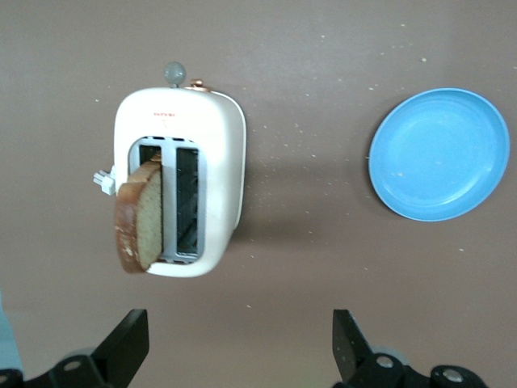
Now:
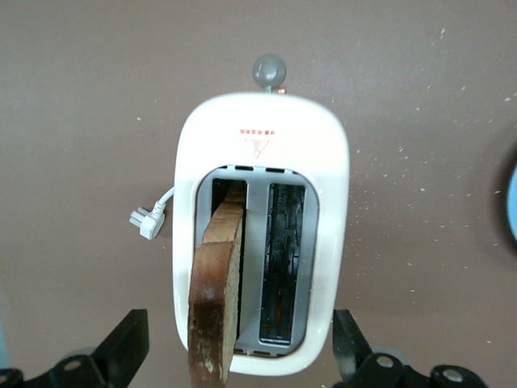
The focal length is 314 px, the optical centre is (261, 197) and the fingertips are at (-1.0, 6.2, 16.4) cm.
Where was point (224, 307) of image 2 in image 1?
[136, 217]
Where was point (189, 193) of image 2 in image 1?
[124, 155]
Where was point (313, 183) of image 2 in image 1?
[202, 147]
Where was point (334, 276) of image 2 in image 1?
[223, 209]
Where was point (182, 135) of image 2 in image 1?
[117, 116]
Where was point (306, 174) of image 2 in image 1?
[197, 141]
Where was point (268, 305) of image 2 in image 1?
[186, 233]
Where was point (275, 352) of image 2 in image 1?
[187, 261]
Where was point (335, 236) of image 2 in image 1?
[221, 183]
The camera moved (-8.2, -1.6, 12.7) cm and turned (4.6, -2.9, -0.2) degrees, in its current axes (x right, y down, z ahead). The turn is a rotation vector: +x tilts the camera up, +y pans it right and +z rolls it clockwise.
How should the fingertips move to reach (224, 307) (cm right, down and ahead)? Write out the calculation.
Same point in image 1: (136, 217)
Lens distortion: small
Without the rotation = (136, 217) rotated by (-4.6, 2.9, 0.2) degrees = (153, 241)
Shift in x = 153 − 224 = -71 px
Pixels from centre = 153 − 261 = -108 px
Depth = (focal length × move right − pixels from centre × move ahead) / shift = (314 × (-8.2) − (-108) × 12.7) / (-71) = (-2574.8 − (-1371.6)) / (-71) = -1203.2 / (-71) = 16.9 cm
Right of the camera = (x − centre x) × depth / focal length = (224 − 261) × 16.9 / 314 = -2.0 cm
Down from the camera = (y − centre y) × depth / focal length = (307 − 197) × 16.9 / 314 = 5.9 cm
Offset = (right, down, depth) − fingertips = (-2.0, 5.9, 16.9) − (-1.0, 6.2, 16.4) = (-1.0, -0.3, 0.5) cm
Between the fingers? yes
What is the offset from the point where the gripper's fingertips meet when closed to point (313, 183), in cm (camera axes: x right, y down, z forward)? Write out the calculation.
Same point in image 1: (202, 147)
Lens distortion: small
Without the rotation = (202, 147) rotated by (-4.6, 2.9, 0.2) degrees = (219, 173)
Shift in x = 219 − 313 = -94 px
Pixels from centre = 219 − 261 = -42 px
Depth = (focal length × move right − pixels from centre × move ahead) / shift = (314 × (-8.2) − (-42) × 12.7) / (-94) = (-2574.8 − (-533.4)) / (-94) = -2041.4 / (-94) = 21.7 cm
Right of the camera = (x − centre x) × depth / focal length = (313 − 261) × 21.7 / 314 = 3.6 cm
Down from the camera = (y − centre y) × depth / focal length = (183 − 197) × 21.7 / 314 = -1.0 cm
Offset = (right, down, depth) − fingertips = (3.6, -1.0, 21.7) − (-1.0, 6.2, 16.4) = (4.6, -7.2, 5.3) cm
Between the fingers? no
